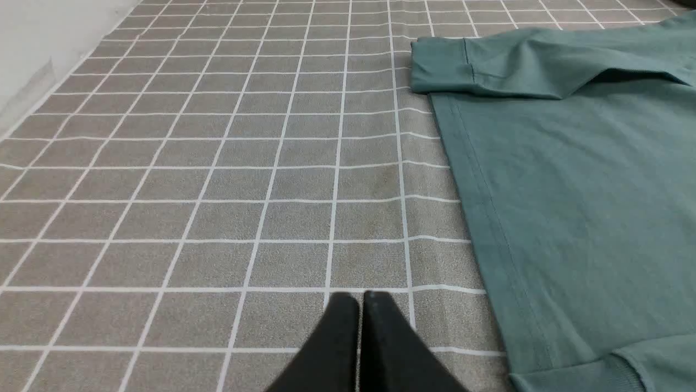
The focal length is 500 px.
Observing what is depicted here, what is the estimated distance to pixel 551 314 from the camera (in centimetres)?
26.7

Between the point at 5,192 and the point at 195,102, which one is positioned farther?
the point at 195,102

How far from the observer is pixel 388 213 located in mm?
334

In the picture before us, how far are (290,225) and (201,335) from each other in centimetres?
9.3

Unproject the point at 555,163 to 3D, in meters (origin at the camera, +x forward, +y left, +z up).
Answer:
(0.366, -0.152, 0.024)

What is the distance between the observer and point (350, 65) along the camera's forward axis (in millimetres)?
505

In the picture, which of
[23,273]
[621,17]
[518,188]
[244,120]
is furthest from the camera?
[621,17]

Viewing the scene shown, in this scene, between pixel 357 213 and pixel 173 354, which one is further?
pixel 357 213

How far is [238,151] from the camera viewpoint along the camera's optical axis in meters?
0.40

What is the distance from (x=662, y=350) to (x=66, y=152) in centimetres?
42.4

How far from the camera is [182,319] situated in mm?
274

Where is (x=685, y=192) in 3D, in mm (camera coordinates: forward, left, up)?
(341, -231, 2)

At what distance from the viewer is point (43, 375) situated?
0.817 ft

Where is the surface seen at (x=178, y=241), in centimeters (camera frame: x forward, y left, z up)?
(32.0, 10.9, -2.9)

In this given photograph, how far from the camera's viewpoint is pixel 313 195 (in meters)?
0.35

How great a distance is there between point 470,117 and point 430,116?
33mm

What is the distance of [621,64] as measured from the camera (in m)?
0.43

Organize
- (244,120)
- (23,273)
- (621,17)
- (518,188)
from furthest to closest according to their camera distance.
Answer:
(621,17) > (244,120) > (518,188) > (23,273)

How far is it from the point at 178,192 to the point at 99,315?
0.11 m

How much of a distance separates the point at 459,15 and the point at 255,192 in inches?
15.21

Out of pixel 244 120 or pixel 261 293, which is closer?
pixel 261 293

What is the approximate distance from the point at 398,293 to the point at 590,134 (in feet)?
0.73

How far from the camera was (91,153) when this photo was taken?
397 millimetres
